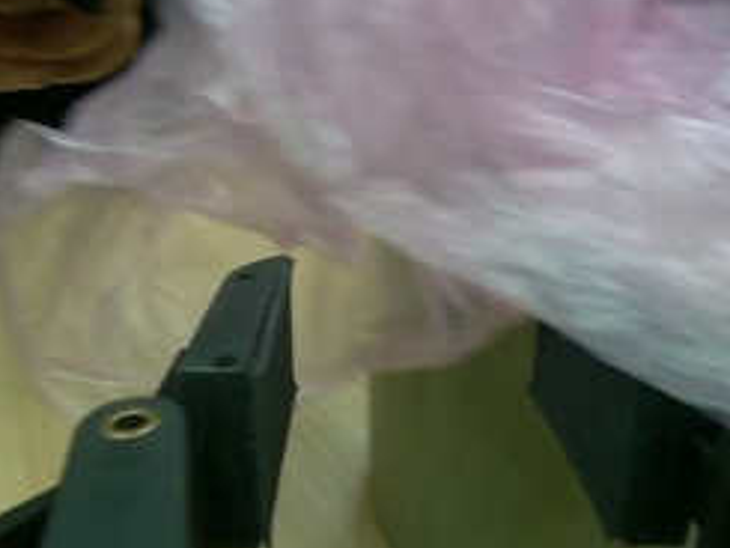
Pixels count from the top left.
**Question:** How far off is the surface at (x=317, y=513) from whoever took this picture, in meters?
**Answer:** 0.30 m

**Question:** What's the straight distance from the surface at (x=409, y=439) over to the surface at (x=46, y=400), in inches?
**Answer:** 8 in

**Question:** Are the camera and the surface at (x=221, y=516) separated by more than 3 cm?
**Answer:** Yep

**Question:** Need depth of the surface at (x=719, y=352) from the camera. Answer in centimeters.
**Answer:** 7 cm

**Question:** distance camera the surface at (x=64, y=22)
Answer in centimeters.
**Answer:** 19 cm

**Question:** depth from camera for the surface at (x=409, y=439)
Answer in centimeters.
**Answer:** 23 cm

